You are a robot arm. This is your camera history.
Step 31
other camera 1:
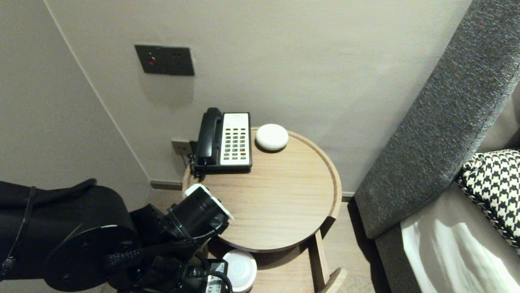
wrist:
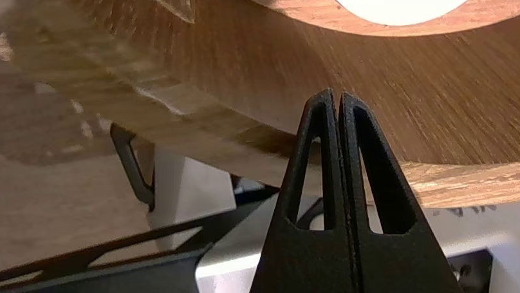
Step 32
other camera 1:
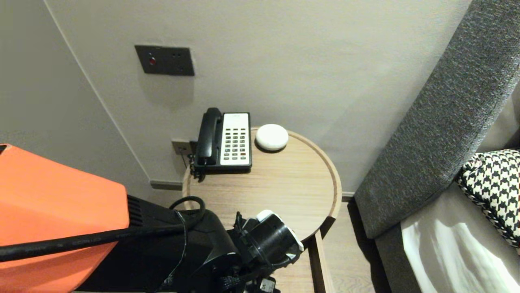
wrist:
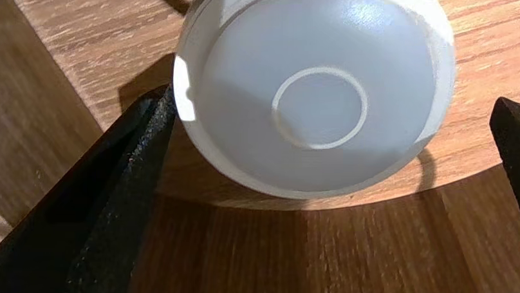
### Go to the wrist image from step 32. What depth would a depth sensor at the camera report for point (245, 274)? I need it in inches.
7.4 inches

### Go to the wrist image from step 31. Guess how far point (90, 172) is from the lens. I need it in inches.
35.1 inches

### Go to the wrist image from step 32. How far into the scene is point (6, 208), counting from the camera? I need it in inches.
5.3 inches

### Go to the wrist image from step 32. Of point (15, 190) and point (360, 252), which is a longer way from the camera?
point (360, 252)

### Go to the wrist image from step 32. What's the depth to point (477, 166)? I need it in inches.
7.7 inches

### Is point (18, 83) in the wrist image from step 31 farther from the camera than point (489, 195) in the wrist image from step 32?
yes

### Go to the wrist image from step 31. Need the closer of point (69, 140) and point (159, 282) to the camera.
point (159, 282)

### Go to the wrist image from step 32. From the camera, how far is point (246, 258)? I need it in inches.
7.6 inches

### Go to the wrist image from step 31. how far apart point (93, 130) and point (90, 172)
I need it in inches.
4.2 inches

